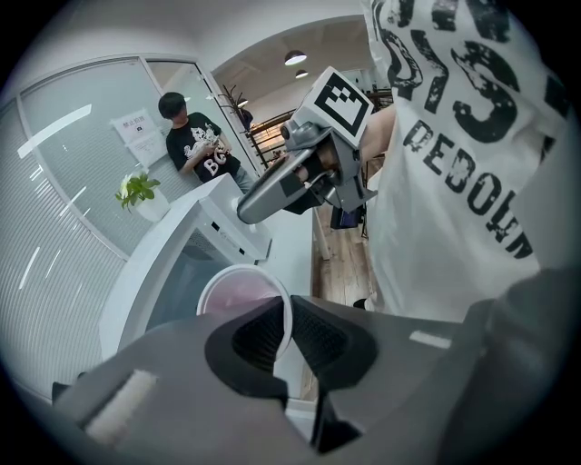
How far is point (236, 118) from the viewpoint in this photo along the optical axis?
1.664 m

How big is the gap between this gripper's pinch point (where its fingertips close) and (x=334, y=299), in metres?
0.981

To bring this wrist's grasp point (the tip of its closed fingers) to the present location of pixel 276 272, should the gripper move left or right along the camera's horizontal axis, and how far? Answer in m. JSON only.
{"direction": "left", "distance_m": 0.040}

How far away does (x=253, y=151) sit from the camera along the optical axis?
2.133m

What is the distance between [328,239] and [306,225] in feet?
2.899

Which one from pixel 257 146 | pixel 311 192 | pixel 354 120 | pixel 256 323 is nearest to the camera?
pixel 256 323

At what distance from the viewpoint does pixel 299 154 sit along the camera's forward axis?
126 millimetres

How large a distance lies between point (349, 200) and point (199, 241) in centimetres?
31.7

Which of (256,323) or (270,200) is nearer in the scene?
(256,323)

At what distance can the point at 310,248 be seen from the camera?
1.264 feet

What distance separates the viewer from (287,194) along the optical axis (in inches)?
5.35

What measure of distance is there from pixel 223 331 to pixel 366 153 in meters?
0.233

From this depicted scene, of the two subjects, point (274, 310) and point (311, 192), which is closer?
point (274, 310)

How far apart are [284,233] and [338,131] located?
0.372 meters

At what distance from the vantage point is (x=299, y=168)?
0.134m

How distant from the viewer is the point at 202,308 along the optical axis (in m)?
0.104

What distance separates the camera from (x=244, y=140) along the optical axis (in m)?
1.956

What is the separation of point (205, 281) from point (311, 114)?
47.8 cm

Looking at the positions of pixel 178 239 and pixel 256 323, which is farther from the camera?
pixel 178 239

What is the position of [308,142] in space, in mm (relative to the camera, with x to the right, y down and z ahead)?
(20, -88, 123)

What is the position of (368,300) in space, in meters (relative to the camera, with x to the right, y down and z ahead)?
(0.507, 0.449, 0.737)

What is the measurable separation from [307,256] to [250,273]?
0.275 m

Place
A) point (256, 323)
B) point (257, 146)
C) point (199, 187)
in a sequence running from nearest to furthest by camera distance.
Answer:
point (256, 323), point (199, 187), point (257, 146)

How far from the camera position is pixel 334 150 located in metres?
0.122

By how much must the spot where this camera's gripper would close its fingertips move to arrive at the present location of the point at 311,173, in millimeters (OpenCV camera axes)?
(18, -113, 31)

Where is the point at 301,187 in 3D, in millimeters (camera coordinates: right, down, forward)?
(14, -43, 135)

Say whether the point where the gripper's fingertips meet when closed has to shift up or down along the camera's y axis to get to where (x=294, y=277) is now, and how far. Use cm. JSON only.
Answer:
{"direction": "down", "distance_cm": 7.2}
